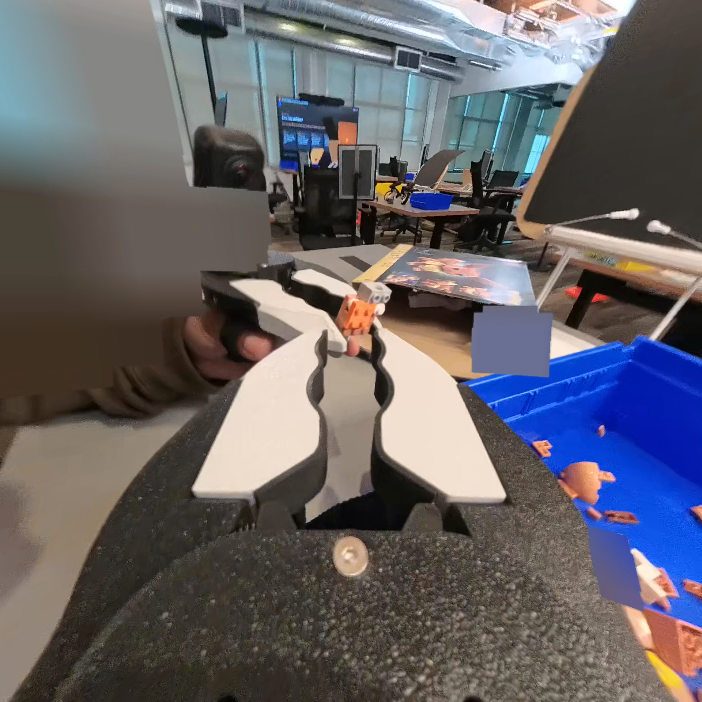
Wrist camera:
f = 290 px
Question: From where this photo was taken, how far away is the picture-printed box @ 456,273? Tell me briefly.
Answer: Estimated at 50.5 centimetres.

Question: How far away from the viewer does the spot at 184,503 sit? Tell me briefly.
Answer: Depth: 6.0 centimetres.

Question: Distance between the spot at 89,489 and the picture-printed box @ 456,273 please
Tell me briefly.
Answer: 53.6 centimetres

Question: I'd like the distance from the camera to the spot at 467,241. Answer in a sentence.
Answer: It's 412.7 centimetres away.

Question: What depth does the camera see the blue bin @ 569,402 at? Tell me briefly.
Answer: Looks like 28.4 centimetres.

